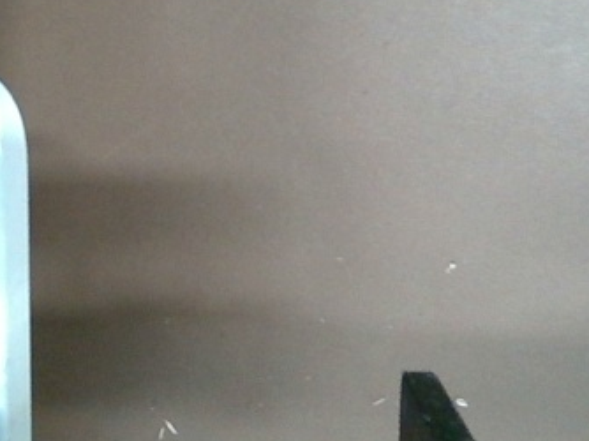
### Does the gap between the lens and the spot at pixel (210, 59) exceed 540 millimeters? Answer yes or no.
no

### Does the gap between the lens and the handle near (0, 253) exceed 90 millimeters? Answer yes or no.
yes

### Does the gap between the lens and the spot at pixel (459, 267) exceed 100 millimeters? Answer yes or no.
yes

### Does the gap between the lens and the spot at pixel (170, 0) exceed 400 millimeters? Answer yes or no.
no

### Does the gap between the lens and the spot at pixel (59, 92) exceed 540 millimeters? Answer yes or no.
no

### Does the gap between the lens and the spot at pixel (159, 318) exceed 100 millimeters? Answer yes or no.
yes

